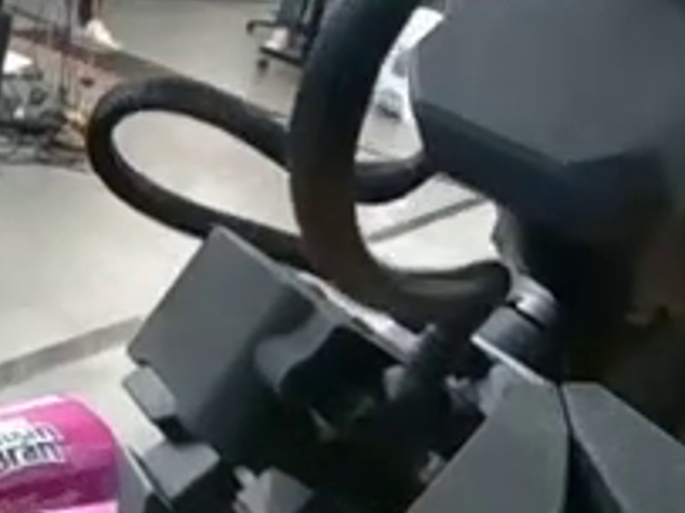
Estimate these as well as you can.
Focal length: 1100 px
depth excess of the point at (32, 143) over the point at (278, 315) ... 399.5cm
camera range to the point at (511, 420) ... 9.4cm
camera-to-point at (48, 251) distance ... 340.1cm
straight-line distance the point at (511, 420) to the point at (48, 251) ... 342.2cm
